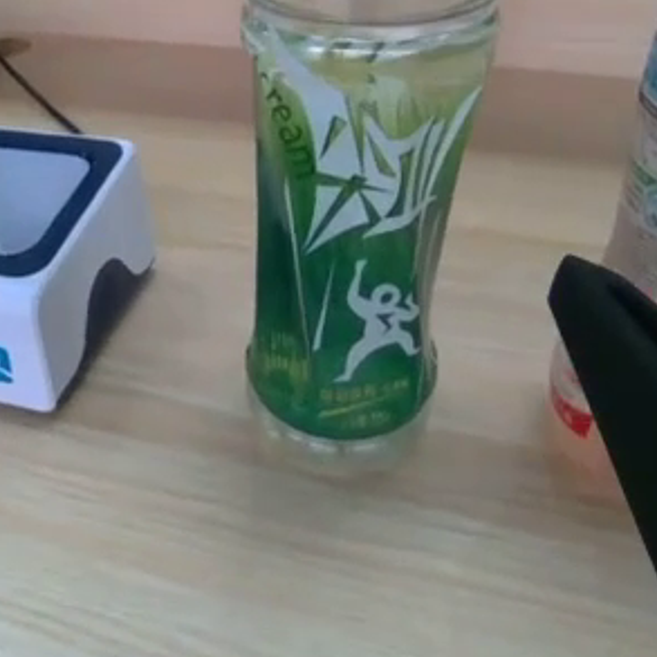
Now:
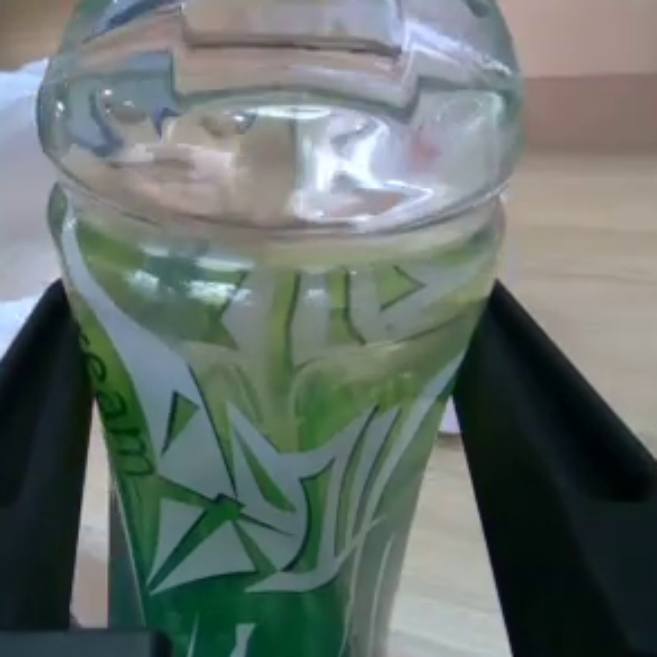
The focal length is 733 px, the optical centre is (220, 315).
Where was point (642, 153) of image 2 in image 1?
hidden
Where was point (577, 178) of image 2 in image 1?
hidden
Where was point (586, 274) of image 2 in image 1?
[241, 245]
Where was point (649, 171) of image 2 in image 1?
hidden
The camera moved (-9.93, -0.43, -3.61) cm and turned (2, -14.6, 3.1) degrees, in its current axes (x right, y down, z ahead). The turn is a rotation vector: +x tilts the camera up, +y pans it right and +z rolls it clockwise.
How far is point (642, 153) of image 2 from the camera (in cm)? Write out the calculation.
Same point in image 1: hidden, so can't triangulate
Depth: about 48.9 cm
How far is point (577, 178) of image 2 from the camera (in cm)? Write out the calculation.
Same point in image 1: hidden, so can't triangulate
Depth: about 48.9 cm
